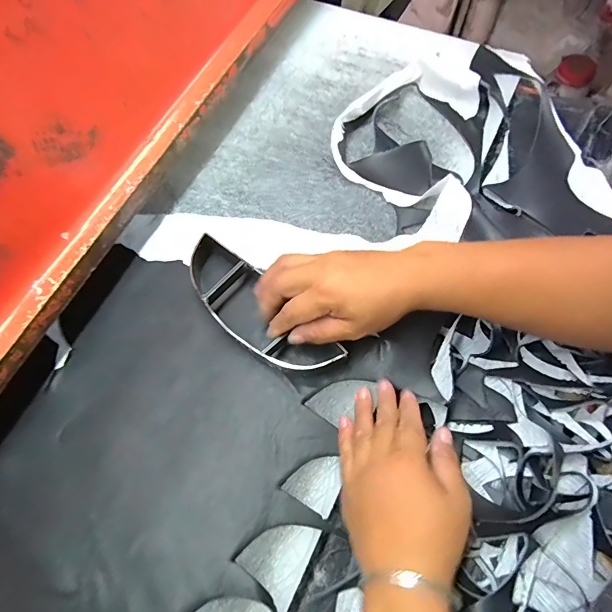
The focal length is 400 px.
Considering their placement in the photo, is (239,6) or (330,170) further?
(239,6)

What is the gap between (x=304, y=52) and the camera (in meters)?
0.554

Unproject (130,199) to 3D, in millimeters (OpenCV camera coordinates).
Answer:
(-170, -104, 387)

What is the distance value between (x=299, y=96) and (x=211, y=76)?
0.127 meters

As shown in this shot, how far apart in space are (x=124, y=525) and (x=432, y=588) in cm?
24.9

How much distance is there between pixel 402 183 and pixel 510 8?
1.606 m

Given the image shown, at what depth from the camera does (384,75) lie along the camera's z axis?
0.525m

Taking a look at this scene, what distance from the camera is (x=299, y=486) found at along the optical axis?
1.125 feet

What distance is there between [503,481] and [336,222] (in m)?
0.297

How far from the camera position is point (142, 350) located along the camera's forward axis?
394mm

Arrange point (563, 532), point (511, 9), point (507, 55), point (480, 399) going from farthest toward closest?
point (511, 9) → point (507, 55) → point (480, 399) → point (563, 532)

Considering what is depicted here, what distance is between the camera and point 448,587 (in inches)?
9.97

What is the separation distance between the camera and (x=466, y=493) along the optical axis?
0.285 metres

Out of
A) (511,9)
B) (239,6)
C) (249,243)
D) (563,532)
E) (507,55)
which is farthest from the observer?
(511,9)

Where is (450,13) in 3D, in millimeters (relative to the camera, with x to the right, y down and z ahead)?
(543, -1101, 1500)

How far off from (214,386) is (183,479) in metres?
0.084

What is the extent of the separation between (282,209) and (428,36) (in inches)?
13.34

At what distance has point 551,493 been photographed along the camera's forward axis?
31.3cm

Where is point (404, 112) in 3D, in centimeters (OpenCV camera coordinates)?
(12.4, -24.4, 50.2)

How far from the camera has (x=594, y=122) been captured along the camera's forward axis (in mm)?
506

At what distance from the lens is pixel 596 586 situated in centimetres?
28.9

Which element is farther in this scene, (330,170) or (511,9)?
(511,9)

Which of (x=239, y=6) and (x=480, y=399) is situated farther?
(x=239, y=6)
